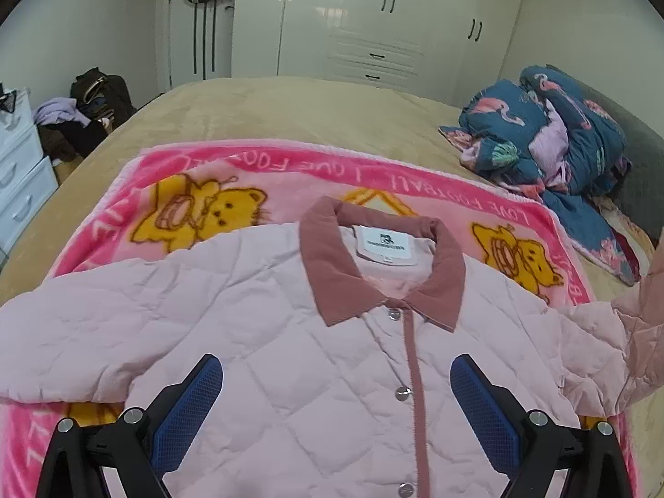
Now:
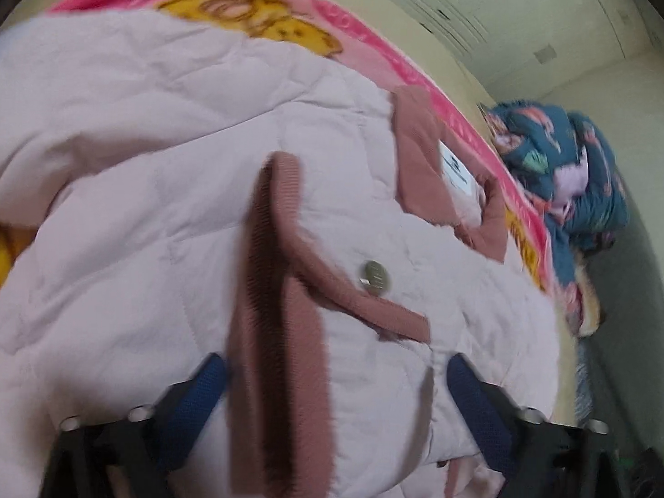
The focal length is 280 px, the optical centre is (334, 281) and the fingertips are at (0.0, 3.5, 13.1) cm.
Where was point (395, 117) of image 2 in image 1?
[301, 250]
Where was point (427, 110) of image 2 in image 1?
[329, 221]
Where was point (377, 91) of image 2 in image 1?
[284, 234]
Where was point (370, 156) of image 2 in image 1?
[288, 294]
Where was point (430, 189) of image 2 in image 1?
[344, 292]
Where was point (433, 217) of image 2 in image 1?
[356, 311]
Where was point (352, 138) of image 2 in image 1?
[270, 292]
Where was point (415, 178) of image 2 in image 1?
[330, 291]
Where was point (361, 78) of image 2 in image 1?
[270, 231]
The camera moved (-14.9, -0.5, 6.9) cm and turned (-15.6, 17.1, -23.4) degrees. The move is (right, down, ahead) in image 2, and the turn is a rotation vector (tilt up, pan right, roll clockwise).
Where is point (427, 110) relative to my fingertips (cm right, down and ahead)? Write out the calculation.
Same point in image 1: (329, 221)
Lens distortion: too large to triangulate
Depth ≈ 24.0 cm
Right of the camera ≈ 9.6 cm
Down from the camera ≈ -17.8 cm
Offset = (right, down, depth) − fingertips = (9.6, -17.8, 24.0) − (0.0, 3.5, 13.1) = (9.6, -21.3, 10.9) cm
Would the fingertips close on that exact spot? no
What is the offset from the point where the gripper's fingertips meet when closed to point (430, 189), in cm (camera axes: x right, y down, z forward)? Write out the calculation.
Same point in image 1: (344, 292)
Lens distortion: small
Corrected for the turn = (344, 292) rotated by (15.6, -17.1, 23.4) degrees = (270, 201)
Shift in x = 270 − 430 = -160 px
Pixels from centre = 270 − 334 = -64 px
Depth = (focal length × move right − pixels from centre × move ahead) ÷ shift = (280 × (-14.9) − (-64) × 6.9) ÷ (-160) = (-4172 − (-441.6)) ÷ (-160) = -3730.4 ÷ (-160) = 23.3 cm
Right of the camera ≈ 8.7 cm
Down from the camera ≈ -8.3 cm
Offset = (right, down, depth) − fingertips = (8.7, -8.3, 23.3) − (0.0, 3.5, 13.1) = (8.7, -11.8, 10.2) cm
Would the fingertips close on that exact spot? no
